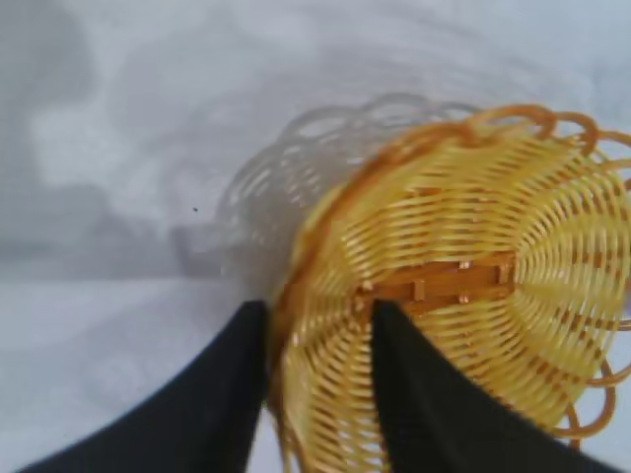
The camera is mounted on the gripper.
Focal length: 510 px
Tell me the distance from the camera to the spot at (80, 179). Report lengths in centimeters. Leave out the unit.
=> 13.9
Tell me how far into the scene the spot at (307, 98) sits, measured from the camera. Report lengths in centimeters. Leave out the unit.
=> 16.9
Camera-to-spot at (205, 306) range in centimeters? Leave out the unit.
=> 16.4
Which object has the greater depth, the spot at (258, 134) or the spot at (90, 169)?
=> spot at (258, 134)
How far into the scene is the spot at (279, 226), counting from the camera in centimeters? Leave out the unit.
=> 17.2
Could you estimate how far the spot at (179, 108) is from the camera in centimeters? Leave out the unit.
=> 14.9
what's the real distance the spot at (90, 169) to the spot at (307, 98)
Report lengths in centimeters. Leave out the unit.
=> 7.1
